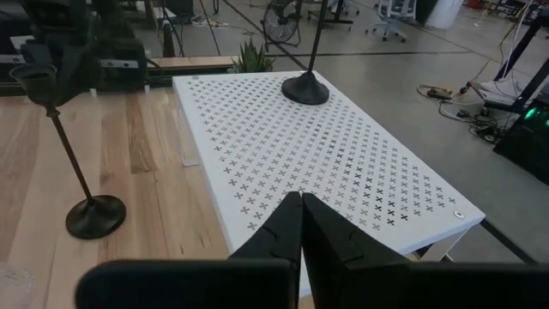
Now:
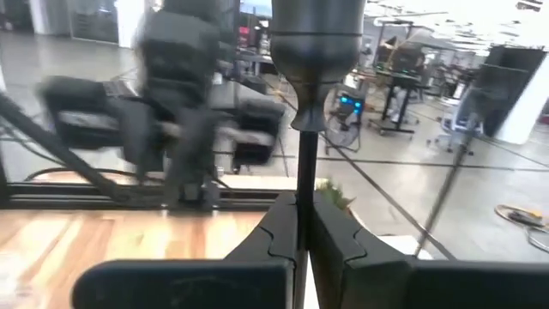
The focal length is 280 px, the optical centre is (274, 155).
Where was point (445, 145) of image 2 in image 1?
[381, 34]
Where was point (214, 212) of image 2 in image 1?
[146, 87]
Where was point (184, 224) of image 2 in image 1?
[117, 100]
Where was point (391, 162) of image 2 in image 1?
[330, 54]
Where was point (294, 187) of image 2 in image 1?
[224, 63]
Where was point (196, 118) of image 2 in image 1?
out of view
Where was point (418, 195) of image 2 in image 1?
[355, 83]
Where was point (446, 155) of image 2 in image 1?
[381, 44]
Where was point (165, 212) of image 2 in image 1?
[93, 90]
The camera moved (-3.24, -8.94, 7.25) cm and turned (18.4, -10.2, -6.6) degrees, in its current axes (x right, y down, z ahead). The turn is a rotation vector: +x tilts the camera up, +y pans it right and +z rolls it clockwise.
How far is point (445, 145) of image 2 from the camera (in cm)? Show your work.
In image 1: (381, 34)
Lens distortion: small
Corrected for the turn = (381, 34) rotated by (-18.4, 10.2, 6.6) degrees = (441, 140)
Disparity in y = 140 - 145 = -5 px, too small to triangulate
Depth ≈ 429.8 cm
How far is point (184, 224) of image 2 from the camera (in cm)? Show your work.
In image 1: (117, 100)
Lens distortion: small
Corrected for the turn = (117, 100) rotated by (-18.4, 10.2, 6.6) degrees = (181, 178)
Disparity in y = 178 - 224 = -46 px
Pixels from centre = 178 - 155 = 23 px
Depth = (focal length · move down - pixels from centre · move ahead) / disparity = (280 · (-8.94) - 23 · 7.25) / (-46) = (-2503.2 - 166.75) / (-46) = -2669.95 / (-46) = 58.0 cm
